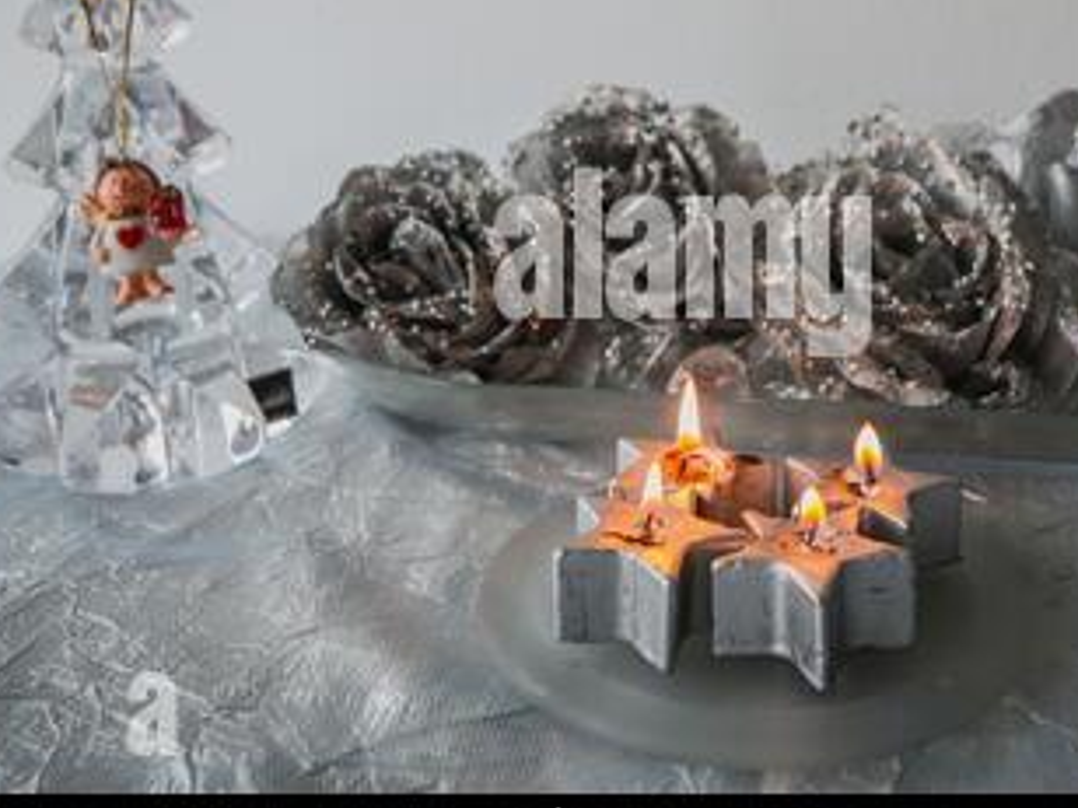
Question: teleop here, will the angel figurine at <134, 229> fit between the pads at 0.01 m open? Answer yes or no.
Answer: No

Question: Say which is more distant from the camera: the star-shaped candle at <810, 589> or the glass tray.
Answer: glass tray

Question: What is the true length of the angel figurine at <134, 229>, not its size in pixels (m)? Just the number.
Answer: 0.050

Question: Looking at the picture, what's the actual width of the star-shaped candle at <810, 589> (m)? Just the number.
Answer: 0.058

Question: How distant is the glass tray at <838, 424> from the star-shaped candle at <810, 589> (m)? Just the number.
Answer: 0.156

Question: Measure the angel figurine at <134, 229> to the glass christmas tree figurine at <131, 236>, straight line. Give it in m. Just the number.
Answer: 0.003

